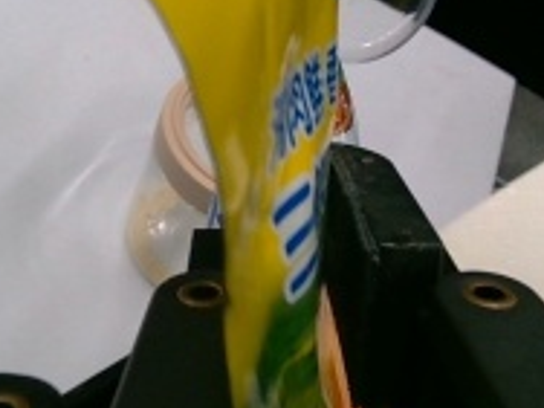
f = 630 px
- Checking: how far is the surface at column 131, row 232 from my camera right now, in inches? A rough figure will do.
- ~13 in
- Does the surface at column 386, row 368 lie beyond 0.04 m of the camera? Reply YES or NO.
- YES
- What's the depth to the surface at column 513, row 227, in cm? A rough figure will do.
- ~16 cm
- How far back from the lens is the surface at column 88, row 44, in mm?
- ~390 mm
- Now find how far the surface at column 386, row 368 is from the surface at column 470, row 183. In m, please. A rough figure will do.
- ~0.38 m
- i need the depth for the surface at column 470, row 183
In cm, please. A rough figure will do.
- ~44 cm
